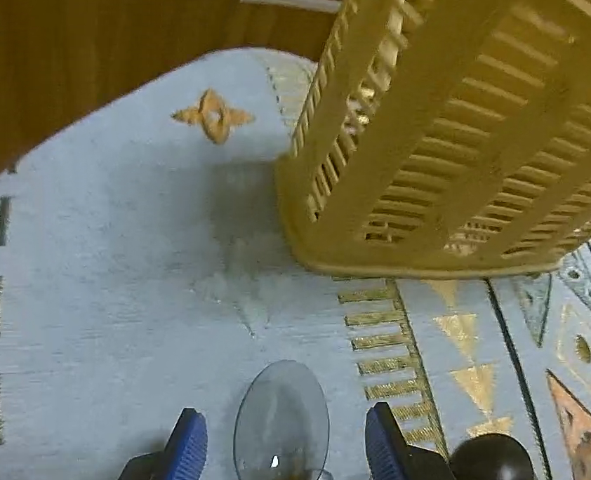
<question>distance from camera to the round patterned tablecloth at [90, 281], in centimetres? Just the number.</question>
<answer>15.3</answer>
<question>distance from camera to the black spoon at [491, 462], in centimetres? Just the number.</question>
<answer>14.3</answer>
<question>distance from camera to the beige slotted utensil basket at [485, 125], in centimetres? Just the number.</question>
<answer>11.9</answer>
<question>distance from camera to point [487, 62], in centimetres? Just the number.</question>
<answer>9.8</answer>
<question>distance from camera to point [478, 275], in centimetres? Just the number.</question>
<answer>20.9</answer>
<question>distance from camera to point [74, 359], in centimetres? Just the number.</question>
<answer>13.6</answer>
